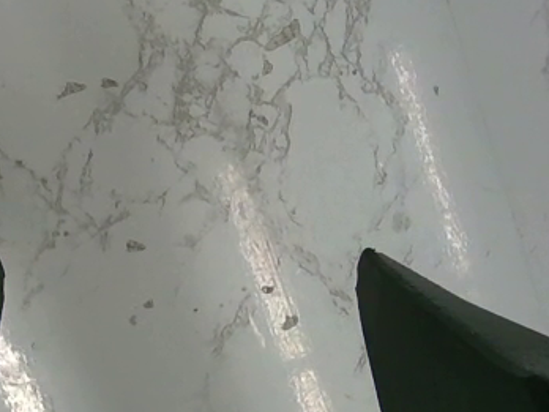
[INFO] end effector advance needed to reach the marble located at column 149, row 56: 0.195 meters.
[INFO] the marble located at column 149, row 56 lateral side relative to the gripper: Left.
